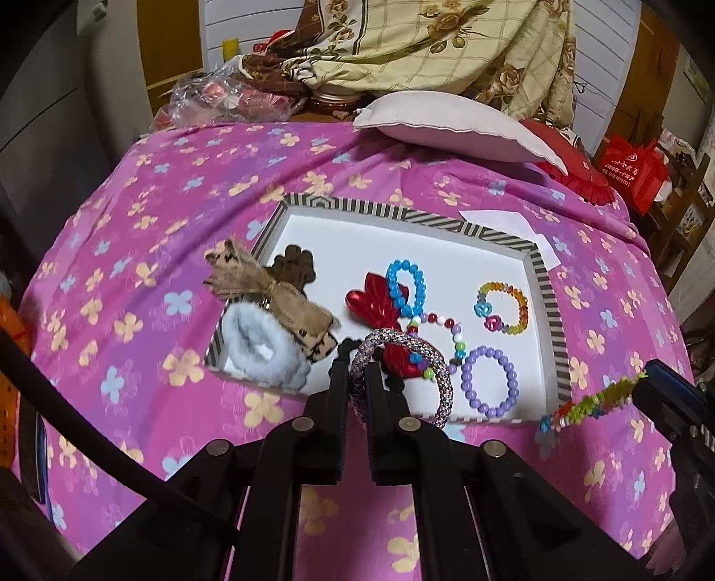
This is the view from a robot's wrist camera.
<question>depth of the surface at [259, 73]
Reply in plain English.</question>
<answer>The depth of the surface at [259, 73] is 57 centimeters.</answer>
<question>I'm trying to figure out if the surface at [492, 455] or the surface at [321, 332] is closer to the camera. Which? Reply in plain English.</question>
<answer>Of the surface at [492, 455] and the surface at [321, 332], nearest the camera position is the surface at [492, 455].</answer>
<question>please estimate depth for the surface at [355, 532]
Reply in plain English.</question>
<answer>The surface at [355, 532] has a depth from the camera of 16 centimeters.</answer>
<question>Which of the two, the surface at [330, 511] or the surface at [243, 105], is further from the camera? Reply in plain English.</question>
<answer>In this photo, of the surface at [330, 511] and the surface at [243, 105], the more distant one is the surface at [243, 105].</answer>
